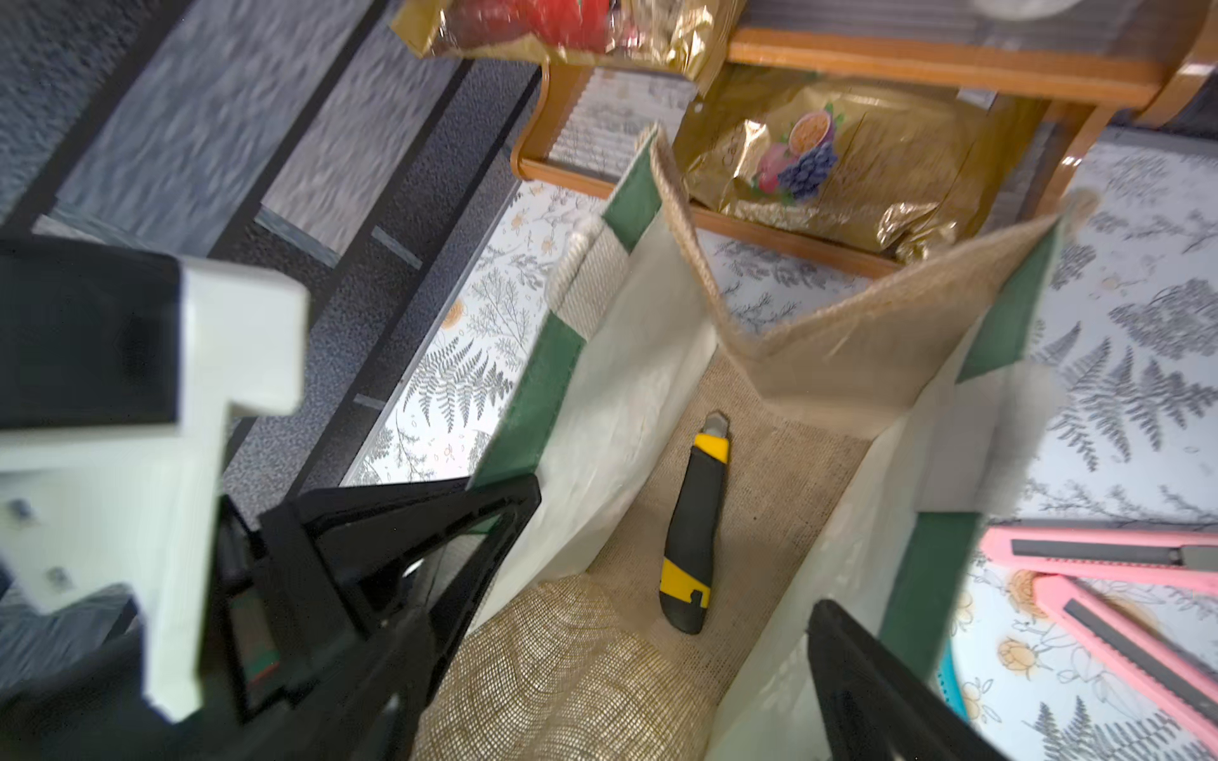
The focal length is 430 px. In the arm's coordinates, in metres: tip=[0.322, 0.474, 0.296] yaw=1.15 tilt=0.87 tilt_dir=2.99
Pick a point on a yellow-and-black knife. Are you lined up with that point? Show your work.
Yellow-and-black knife: pixel (687, 569)
Where the gripper would land if lowered vertically: (722, 578)
Offset right in the picture ≈ -0.024 m
Offset up in the picture ≈ 0.007 m
Picture right, in the arm's axes = (cos(yaw), sin(yaw)) = (cos(1.15), sin(1.15)) = (0.408, 0.913)
Picture up, in the arm's axes = (-sin(yaw), cos(yaw)) = (-0.913, 0.408)
Move = offset right × picture right + offset up × picture up = -0.024 × (0.408, 0.913) + 0.007 × (-0.913, 0.408) = (-0.016, -0.019) m
New position = tip + move = (0.322, 0.474) + (-0.016, -0.019) = (0.306, 0.455) m
Length of the move = √((-0.016)² + (-0.019)²) = 0.025 m
Lined up (within 0.02 m)? 0.025 ≥ 0.02, so no
